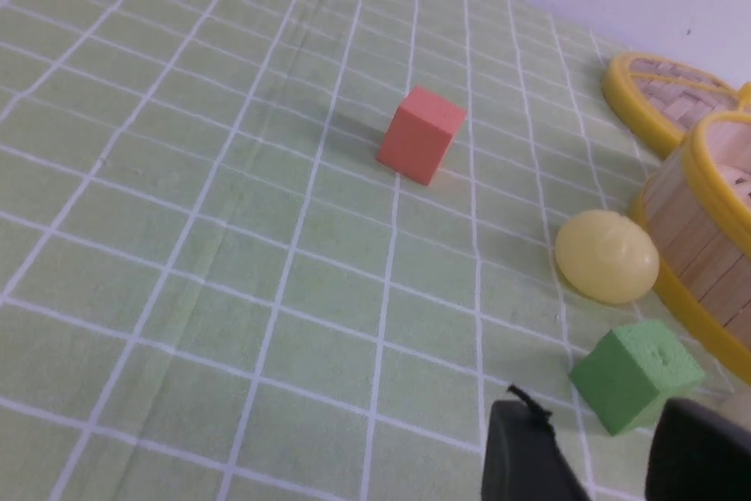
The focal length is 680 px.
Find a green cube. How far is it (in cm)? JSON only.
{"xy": [639, 370], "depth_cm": 30.3}
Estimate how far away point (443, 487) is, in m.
0.271
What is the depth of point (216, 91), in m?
0.421
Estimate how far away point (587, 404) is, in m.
0.330
